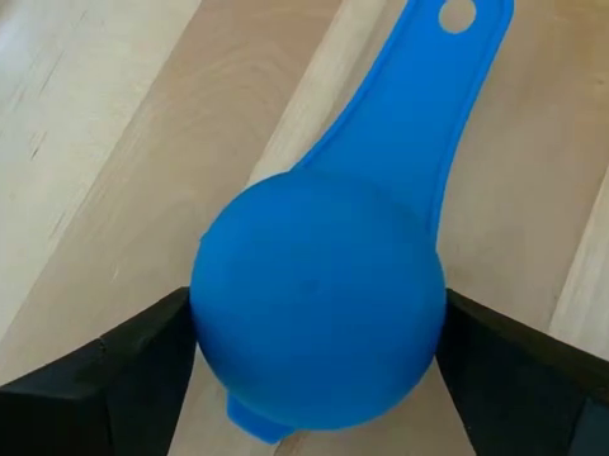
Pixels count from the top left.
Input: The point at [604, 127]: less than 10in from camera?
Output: yes
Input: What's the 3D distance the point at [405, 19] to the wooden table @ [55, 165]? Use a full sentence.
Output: The Euclidean distance from the point at [405, 19] to the wooden table @ [55, 165] measures 4.8in.
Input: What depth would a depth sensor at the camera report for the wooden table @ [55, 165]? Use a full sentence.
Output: Relative to the camera, the wooden table @ [55, 165] sits at a depth of 5.2in.
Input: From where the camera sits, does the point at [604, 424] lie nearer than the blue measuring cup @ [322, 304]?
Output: yes
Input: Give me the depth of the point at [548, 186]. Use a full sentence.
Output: From the lens, the point at [548, 186] is about 4.8in away.
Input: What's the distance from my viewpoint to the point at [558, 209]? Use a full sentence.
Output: The distance from the camera to the point at [558, 209] is 4.7in.
